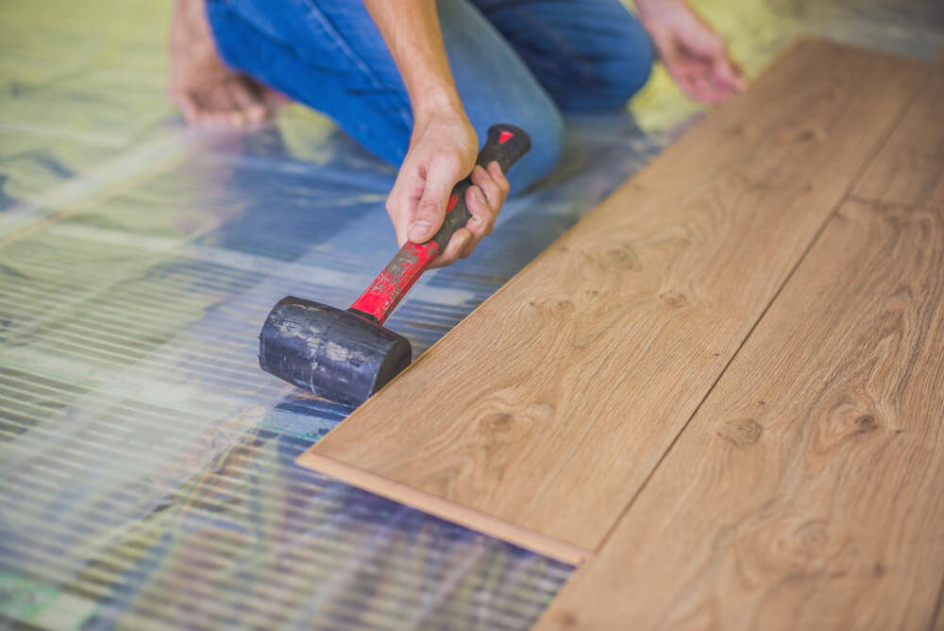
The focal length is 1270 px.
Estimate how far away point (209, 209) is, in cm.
142.4
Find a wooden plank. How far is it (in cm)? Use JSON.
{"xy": [624, 315], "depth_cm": 109.7}
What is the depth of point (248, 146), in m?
1.602
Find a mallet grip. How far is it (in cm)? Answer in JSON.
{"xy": [454, 219], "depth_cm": 111.3}
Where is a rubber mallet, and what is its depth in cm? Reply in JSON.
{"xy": [361, 329], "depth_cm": 100.5}
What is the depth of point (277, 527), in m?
0.960
